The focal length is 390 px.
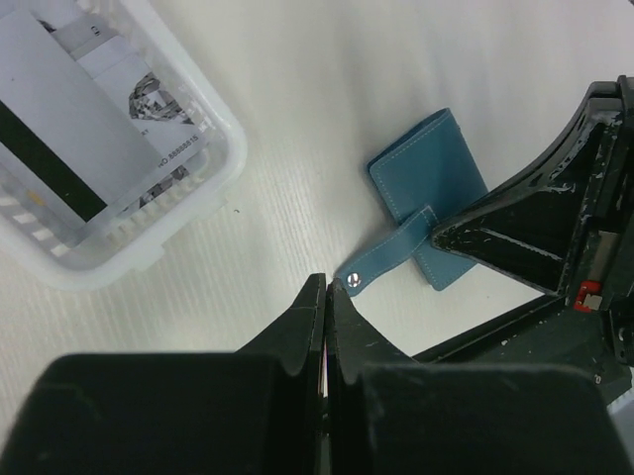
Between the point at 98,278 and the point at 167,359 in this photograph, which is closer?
the point at 167,359

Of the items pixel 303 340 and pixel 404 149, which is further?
pixel 404 149

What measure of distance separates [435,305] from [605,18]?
31.1 cm

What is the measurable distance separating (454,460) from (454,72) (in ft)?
0.985

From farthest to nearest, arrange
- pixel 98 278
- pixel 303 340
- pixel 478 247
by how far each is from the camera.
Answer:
pixel 478 247
pixel 98 278
pixel 303 340

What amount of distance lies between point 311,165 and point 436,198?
88mm

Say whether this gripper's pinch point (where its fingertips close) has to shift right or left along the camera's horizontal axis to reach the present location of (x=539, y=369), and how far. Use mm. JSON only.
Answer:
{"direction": "right", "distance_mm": 18}

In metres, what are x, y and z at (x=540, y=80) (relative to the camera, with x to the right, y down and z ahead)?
(0.182, -0.131, 0.319)

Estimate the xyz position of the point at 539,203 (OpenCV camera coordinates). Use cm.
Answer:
(11.2, -1.8, 19.7)

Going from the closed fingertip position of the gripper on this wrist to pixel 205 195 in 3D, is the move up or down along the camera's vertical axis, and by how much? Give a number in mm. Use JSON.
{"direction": "up", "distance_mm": 39}

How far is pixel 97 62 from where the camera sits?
0.612ft

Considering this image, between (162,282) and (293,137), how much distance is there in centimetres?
11.2

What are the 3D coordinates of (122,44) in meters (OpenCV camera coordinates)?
(-0.100, -0.097, 0.191)

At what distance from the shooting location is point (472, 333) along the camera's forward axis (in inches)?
11.96

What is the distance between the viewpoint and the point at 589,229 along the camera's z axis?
0.176 m

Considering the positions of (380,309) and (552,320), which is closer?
(380,309)

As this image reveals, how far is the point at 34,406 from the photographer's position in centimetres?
3.2

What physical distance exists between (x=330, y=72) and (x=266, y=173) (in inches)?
3.01

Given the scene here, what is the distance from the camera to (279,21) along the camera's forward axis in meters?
0.225

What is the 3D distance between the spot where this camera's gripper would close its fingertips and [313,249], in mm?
94

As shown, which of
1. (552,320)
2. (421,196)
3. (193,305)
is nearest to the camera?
(193,305)

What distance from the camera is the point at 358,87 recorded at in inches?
9.81

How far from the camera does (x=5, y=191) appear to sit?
6.85 inches

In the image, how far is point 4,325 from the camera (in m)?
0.179

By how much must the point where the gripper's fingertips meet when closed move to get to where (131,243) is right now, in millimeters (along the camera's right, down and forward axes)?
(-84, -17, 18)

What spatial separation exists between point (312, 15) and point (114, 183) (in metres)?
0.152

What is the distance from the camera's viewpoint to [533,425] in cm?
3.0
